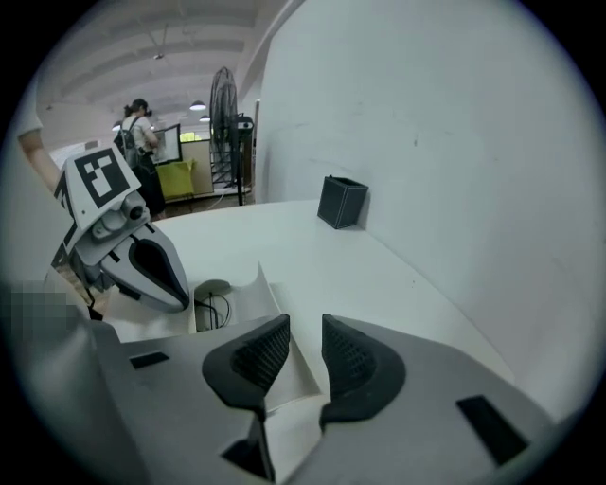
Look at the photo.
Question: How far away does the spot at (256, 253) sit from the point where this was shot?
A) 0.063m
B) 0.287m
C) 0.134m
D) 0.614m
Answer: B)

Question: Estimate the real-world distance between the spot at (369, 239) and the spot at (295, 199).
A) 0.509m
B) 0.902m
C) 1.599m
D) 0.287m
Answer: A)

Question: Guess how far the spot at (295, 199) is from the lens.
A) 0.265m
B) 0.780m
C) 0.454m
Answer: B)

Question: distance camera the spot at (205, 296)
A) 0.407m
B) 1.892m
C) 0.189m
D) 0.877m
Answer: C)

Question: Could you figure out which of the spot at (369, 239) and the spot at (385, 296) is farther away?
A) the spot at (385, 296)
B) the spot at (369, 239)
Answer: B)

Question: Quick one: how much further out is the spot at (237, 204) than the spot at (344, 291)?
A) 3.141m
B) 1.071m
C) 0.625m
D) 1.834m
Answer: D)

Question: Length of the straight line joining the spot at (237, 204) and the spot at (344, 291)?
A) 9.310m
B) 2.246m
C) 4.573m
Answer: B)

